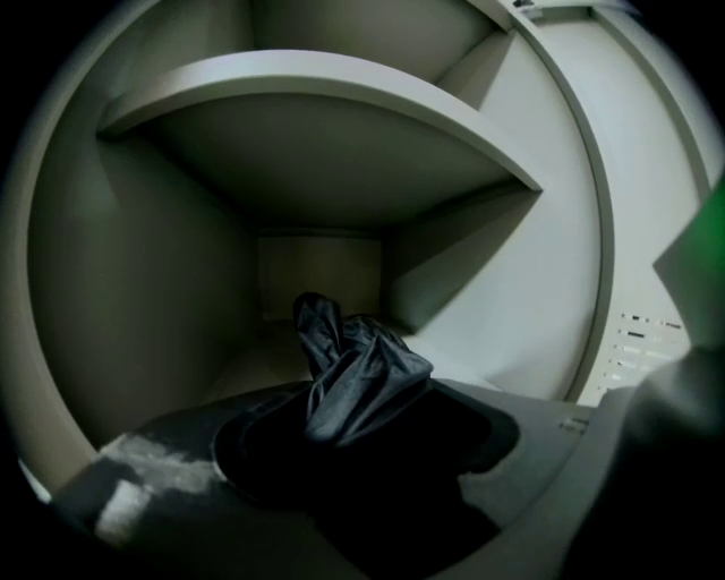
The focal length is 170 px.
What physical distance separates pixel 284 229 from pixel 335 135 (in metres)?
0.288

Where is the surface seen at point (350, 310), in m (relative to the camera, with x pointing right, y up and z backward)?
(-0.036, -0.045, -0.408)

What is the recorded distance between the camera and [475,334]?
7.04 inches

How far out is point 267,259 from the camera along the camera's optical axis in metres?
0.334

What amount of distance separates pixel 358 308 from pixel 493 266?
1.010 feet

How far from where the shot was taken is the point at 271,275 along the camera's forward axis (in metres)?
0.341

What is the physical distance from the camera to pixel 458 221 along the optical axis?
7.66 inches

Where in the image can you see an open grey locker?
(137, 293)

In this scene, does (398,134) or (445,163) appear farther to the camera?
(445,163)

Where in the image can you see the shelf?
[330, 85]

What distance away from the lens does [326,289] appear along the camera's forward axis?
383 millimetres

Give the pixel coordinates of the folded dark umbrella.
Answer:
(360, 368)

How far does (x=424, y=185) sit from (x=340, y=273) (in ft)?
0.878

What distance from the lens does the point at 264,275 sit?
33.6 centimetres

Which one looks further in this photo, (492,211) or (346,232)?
(346,232)

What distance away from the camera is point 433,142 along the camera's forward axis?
0.298 feet

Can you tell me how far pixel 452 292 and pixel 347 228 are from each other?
0.265 m

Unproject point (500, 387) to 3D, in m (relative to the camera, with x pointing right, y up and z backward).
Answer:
(0.144, -0.103, -0.141)

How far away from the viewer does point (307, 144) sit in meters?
0.097
